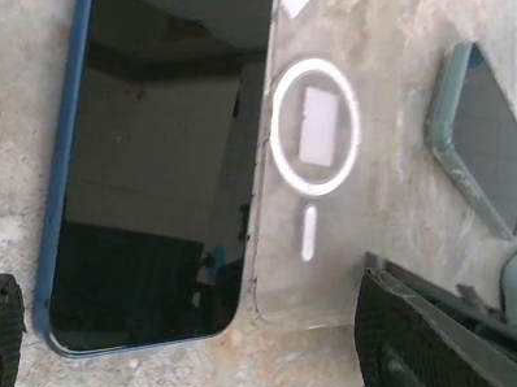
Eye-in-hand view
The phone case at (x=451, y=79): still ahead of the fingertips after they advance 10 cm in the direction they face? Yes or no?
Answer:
yes
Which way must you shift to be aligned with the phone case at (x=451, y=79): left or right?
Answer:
right
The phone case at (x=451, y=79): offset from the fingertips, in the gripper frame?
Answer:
right 14.4 cm, down 3.2 cm, forward 18.7 cm
